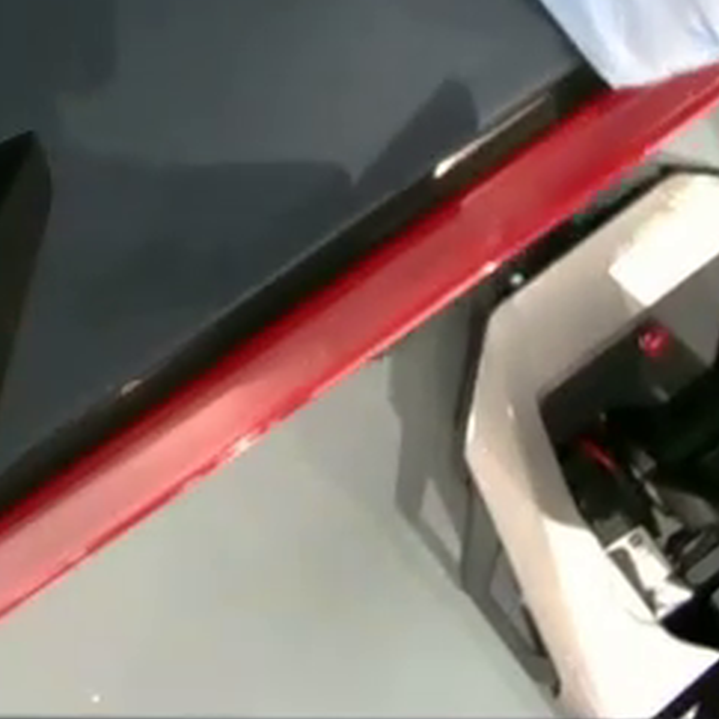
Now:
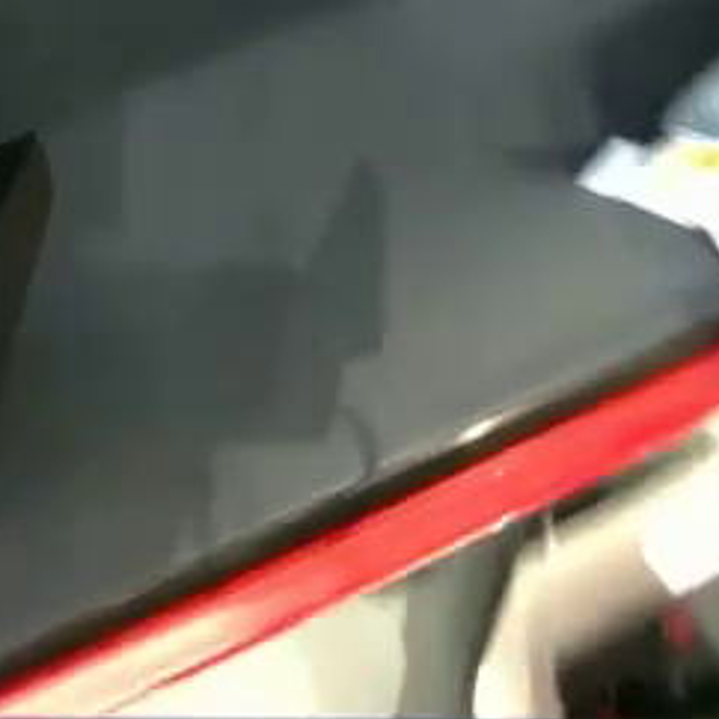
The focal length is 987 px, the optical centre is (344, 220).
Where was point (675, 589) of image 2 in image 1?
[647, 301]
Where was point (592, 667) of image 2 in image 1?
[575, 394]
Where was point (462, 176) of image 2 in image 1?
out of view
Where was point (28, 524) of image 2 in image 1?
out of view
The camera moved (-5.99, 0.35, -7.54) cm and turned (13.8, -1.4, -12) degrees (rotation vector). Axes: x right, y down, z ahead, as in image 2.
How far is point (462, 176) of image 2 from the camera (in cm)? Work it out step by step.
In image 1: out of view, so can't triangulate
Depth by eye: about 31.5 cm
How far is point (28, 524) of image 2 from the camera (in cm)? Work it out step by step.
In image 1: out of view, so can't triangulate
Depth by eye: about 28.7 cm
